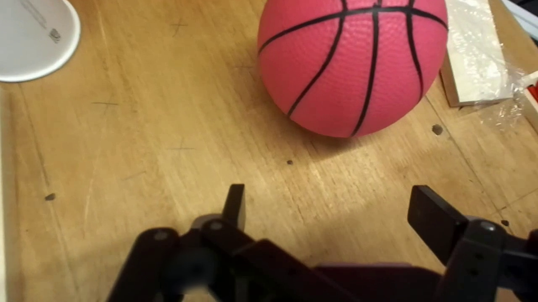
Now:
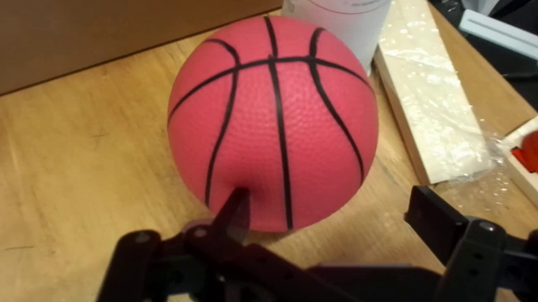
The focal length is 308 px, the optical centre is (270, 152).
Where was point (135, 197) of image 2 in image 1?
[208, 78]
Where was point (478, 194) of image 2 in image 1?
[496, 117]
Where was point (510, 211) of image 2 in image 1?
[522, 135]
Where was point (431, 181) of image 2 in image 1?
[462, 99]
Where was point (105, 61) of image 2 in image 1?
out of view
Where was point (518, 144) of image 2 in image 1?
[534, 83]
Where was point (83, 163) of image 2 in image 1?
[163, 45]
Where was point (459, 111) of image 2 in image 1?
[491, 46]
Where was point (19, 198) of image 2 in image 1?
[106, 64]
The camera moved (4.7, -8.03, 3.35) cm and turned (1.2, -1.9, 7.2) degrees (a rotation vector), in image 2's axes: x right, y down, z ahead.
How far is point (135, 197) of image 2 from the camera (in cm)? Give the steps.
Same point in image 1: (208, 78)
Lens distortion: small
With the camera's turn undone = (208, 78) rotated by (-1.2, 1.9, -7.2) degrees = (211, 93)
Disparity in y = 93 - 197 = -104 px
Pixels from centre = 93 - 152 = -59 px
Depth = (focal length · move down - pixels from centre · move ahead) / disparity = (308 · (-8.03) - (-59) · 3.35) / (-104) = (-2473.24 - (-197.65)) / (-104) = -2275.59 / (-104) = 21.9 cm
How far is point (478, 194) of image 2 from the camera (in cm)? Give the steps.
Same point in image 1: (496, 117)
Lens distortion: small
With the camera's turn undone = (496, 117) rotated by (-1.2, 1.9, -7.2) degrees = (505, 93)
Disparity in y = 93 - 194 = -101 px
Pixels from centre = 93 - 152 = -59 px
Depth = (focal length · move down - pixels from centre · move ahead) / disparity = (308 · (-8.03) - (-59) · 3.35) / (-101) = (-2473.24 - (-197.65)) / (-101) = -2275.59 / (-101) = 22.5 cm
